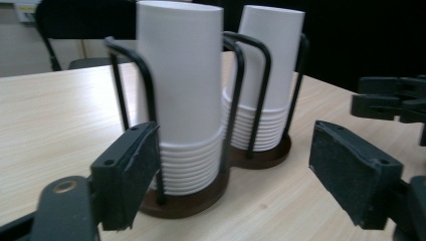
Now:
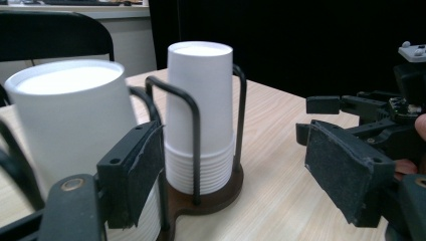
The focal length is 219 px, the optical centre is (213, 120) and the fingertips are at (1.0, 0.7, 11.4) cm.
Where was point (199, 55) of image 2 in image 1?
[276, 10]
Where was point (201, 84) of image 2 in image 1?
[274, 37]
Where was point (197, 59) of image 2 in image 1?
[274, 14]
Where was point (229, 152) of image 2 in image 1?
[285, 113]
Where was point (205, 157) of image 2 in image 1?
[266, 111]
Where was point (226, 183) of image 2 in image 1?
[276, 145]
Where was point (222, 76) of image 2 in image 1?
[293, 34]
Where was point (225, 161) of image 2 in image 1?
[281, 121]
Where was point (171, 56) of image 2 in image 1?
[248, 11]
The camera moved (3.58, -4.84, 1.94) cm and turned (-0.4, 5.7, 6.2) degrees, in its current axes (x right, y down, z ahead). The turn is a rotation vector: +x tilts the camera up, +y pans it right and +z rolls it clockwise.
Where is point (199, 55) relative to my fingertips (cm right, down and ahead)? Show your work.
Match in image 1: (276, 10)
Lens distortion: small
Corrected for the turn = (276, 10) rotated by (0.4, -5.7, -6.2) degrees = (241, 5)
Parallax in y = 5 − 55 = -50 px
Pixels from centre = 5 − 120 = -115 px
Depth = (focal length × move down − pixels from centre × move ahead) / parallax = (219 × (-4.84) − (-115) × 1.94) / (-50) = (-1059.96 − (-223.1)) / (-50) = -836.86 / (-50) = 16.7 cm
Right of the camera = (x − centre x) × depth / focal length = (199 − 213) × 16.7 / 219 = -1.1 cm
Down from the camera = (y − centre y) × depth / focal length = (55 − 120) × 16.7 / 219 = -5.0 cm
From the fingertips = (right, down, depth) − fingertips = (-1.1, -5.0, 16.7) − (1.0, 0.7, 11.4) = (-2.1, -5.7, 5.3) cm
Between the fingers? no
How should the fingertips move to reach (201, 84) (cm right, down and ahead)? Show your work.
Match in image 1: (274, 37)
Lens distortion: small
Corrected for the turn = (274, 37) rotated by (0.4, -5.7, -6.2) degrees = (242, 32)
Parallax in y = 32 − 84 = -52 px
Pixels from centre = 32 − 120 = -88 px
Depth = (focal length × move down − pixels from centre × move ahead) / parallax = (219 × (-4.84) − (-88) × 1.94) / (-52) = (-1059.96 − (-170.72)) / (-52) = -889.24 / (-52) = 17.1 cm
Right of the camera = (x − centre x) × depth / focal length = (201 − 213) × 17.1 / 219 = -0.9 cm
Down from the camera = (y − centre y) × depth / focal length = (84 − 120) × 17.1 / 219 = -2.8 cm
From the fingertips = (right, down, depth) − fingertips = (-0.9, -2.8, 17.1) − (1.0, 0.7, 11.4) = (-1.9, -3.5, 5.7) cm
Between the fingers? no
